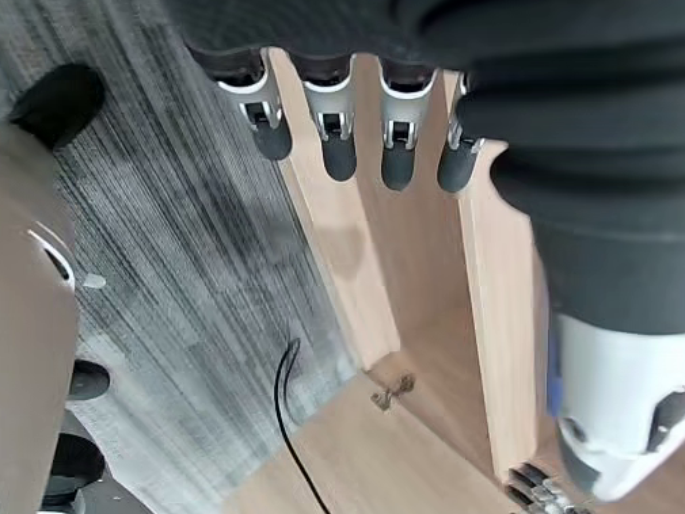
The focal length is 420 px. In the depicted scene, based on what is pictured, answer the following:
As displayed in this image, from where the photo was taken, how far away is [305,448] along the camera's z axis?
86.7 centimetres

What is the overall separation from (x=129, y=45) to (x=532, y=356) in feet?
2.206

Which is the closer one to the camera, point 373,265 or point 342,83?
point 342,83

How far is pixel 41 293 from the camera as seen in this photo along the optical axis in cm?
23.2

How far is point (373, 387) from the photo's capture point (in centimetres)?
90.7

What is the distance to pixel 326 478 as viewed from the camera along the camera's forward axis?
79.9cm

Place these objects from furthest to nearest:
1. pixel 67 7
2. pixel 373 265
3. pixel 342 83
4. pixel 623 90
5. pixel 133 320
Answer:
pixel 373 265, pixel 133 320, pixel 67 7, pixel 342 83, pixel 623 90

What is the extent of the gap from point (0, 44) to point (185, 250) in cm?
33.0

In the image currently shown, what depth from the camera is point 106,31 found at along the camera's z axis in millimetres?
585

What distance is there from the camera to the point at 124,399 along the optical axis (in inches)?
28.87

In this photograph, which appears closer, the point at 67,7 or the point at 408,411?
the point at 67,7

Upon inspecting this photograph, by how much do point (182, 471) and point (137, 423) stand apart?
0.158 m

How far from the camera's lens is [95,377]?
695 mm

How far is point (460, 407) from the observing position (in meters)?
0.785

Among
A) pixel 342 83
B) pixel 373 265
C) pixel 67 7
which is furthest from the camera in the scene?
pixel 373 265

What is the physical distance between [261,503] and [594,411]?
2.992 feet

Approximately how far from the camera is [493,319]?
0.473m

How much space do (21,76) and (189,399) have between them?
55.4cm

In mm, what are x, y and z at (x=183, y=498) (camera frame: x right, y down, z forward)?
(-325, 496, 858)

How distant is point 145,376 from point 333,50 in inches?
31.03

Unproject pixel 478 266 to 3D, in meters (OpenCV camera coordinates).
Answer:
(0.140, 0.010, 0.430)

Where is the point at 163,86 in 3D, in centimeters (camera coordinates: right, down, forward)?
(-25.1, -23.9, 63.6)

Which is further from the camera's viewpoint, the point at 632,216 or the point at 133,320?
the point at 133,320
